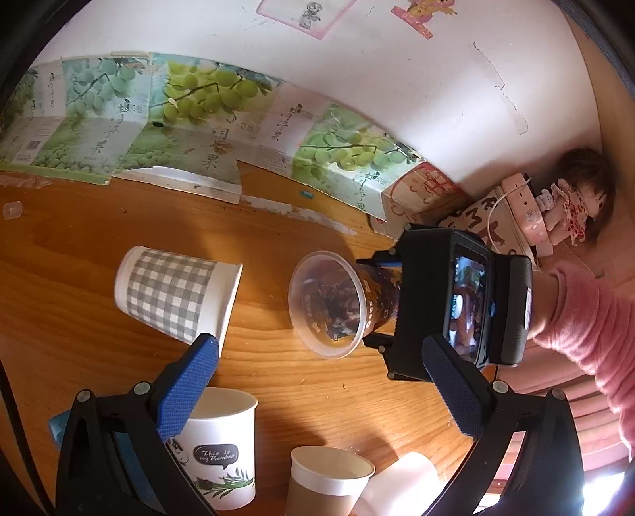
Relative to the camera, the spot at (168, 170) sits at a depth of 8 inches.
The distance between the camera and the spot at (167, 320) comes out to 5 inches.
The distance from the camera to the spot at (350, 100) is 9 inches.
The spot at (433, 405) sits deeper in the scene than the spot at (126, 158), by 4 inches.
